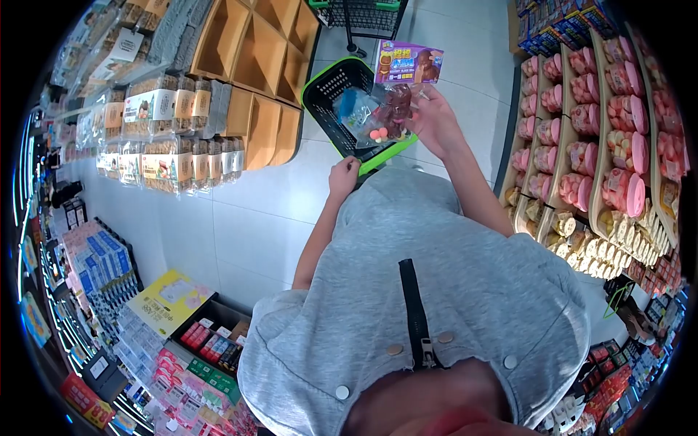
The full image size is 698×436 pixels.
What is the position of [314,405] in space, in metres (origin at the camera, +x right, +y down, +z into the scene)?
(-0.037, 0.175, 0.162)

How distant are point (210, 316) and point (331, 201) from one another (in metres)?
1.96

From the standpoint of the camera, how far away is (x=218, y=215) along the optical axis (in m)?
1.69

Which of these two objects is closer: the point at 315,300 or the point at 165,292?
the point at 315,300

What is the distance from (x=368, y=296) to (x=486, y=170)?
1422 mm

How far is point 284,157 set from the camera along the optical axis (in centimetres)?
135.8

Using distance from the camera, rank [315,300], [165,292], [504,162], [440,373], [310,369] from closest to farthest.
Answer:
1. [440,373]
2. [310,369]
3. [315,300]
4. [504,162]
5. [165,292]

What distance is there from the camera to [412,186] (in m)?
0.47

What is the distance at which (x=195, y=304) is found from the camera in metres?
1.62

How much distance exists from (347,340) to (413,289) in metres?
0.09

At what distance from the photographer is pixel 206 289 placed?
191.7 centimetres

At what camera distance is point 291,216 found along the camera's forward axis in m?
1.57

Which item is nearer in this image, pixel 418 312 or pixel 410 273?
pixel 418 312

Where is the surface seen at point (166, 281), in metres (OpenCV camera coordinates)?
(-2.064, 0.617, 1.781)

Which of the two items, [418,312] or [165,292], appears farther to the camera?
[165,292]

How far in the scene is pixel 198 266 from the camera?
2.00 metres

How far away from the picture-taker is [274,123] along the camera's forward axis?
3.371 ft

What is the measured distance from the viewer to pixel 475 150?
4.230 ft

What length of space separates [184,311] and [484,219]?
2.26m

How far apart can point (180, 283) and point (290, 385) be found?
2449mm

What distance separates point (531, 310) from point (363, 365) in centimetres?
18.1

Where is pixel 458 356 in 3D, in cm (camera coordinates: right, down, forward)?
(8.6, 10.6, 14.4)

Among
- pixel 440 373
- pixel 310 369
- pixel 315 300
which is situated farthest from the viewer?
pixel 315 300
